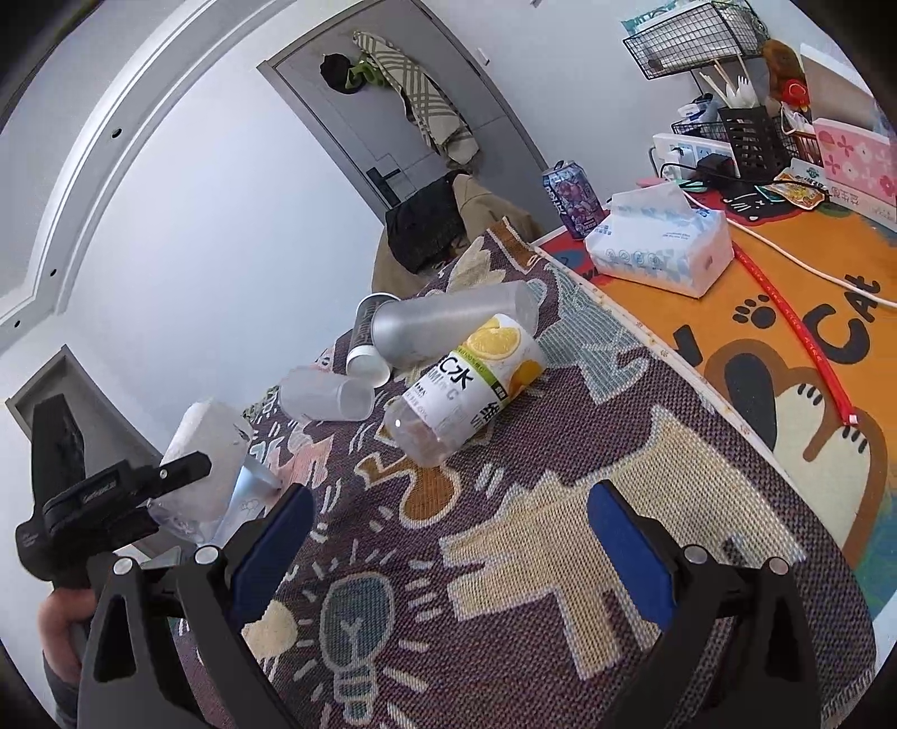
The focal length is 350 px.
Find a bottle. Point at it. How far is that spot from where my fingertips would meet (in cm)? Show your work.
Where the fingertips would meet: pixel (451, 478), depth ≈ 12.9 cm
Bottle: pixel (484, 373), depth ≈ 25.6 cm
Ahead = object depth - fingertip depth = 25.6 - 12.9 = 12.7 cm
Right of the fingertips ≈ 2.5 cm
Down from the fingertips ≈ -4.4 cm
Straight-line distance = √(ahead² + right² + down²) = √(12.7² + 2.5² + (-4.4)²) = 13.7 cm
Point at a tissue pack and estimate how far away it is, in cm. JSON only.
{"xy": [652, 239], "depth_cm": 25.3}
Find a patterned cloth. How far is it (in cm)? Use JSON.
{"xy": [459, 593], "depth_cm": 18.6}
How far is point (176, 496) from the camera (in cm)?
17.2
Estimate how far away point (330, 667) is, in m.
0.182
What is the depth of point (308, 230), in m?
1.588
